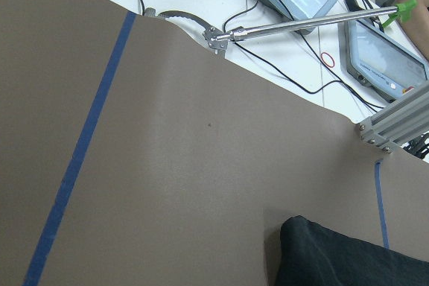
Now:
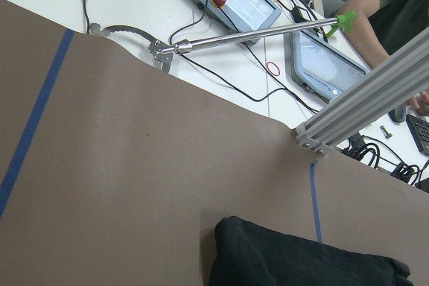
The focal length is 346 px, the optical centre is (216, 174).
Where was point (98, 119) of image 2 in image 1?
[160, 107]
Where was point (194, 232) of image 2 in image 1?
[257, 231]
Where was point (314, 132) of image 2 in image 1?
[381, 128]
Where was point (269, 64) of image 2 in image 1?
[324, 55]
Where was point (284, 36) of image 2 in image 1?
[339, 26]
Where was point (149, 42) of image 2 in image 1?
[204, 29]
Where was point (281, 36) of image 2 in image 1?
[336, 25]
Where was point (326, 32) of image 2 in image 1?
[383, 22]
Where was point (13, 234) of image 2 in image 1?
[77, 225]
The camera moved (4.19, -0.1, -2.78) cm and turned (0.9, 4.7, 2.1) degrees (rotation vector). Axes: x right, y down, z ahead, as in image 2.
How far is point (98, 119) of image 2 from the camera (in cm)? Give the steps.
In image 1: (160, 107)
Lens distortion: small
Without the rotation = (160, 107) rotated by (-0.9, -4.7, -2.1) degrees = (128, 114)
Disparity in x = 128 - 98 = 30 px
Pixels from centre = 128 - 216 = -88 px
Depth = (focal length * move right - pixels from centre * move ahead) / disparity = (346 * 4.19 - (-88) * (-2.78)) / 30 = (1449.74 - 244.64) / 30 = 1205.1 / 30 = 40.2 cm
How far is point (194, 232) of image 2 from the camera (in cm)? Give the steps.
In image 1: (257, 231)
Lens distortion: small
Without the rotation = (257, 231) rotated by (-0.9, -4.7, -2.1) degrees = (231, 235)
Disparity in x = 231 - 194 = 37 px
Pixels from centre = 231 - 216 = 15 px
Depth = (focal length * move right - pixels from centre * move ahead) / disparity = (346 * 4.19 - 15 * (-2.78)) / 37 = (1449.74 - (-41.7)) / 37 = 1491.44 / 37 = 40.3 cm
